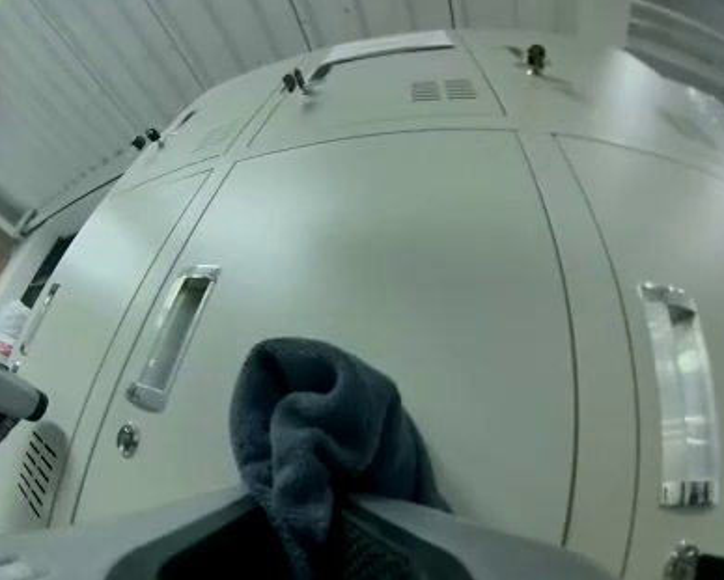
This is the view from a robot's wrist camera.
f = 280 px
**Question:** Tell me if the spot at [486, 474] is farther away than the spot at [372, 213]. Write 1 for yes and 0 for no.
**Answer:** 0

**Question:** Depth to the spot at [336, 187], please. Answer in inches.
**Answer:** ~8.2 inches

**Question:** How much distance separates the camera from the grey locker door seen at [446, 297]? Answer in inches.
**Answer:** ~5.6 inches

